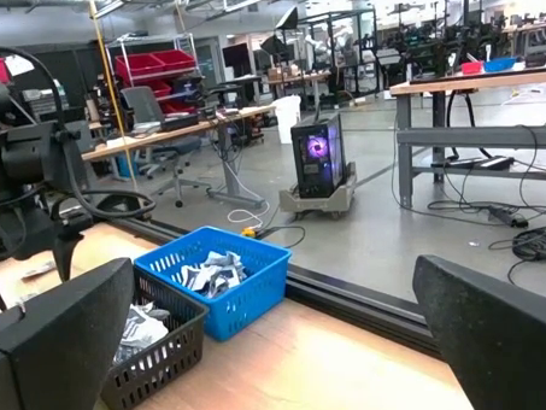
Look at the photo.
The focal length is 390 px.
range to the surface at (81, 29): 3.87 m
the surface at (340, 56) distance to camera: 4.17 m
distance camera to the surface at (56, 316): 0.07 m
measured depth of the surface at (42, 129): 0.41 m
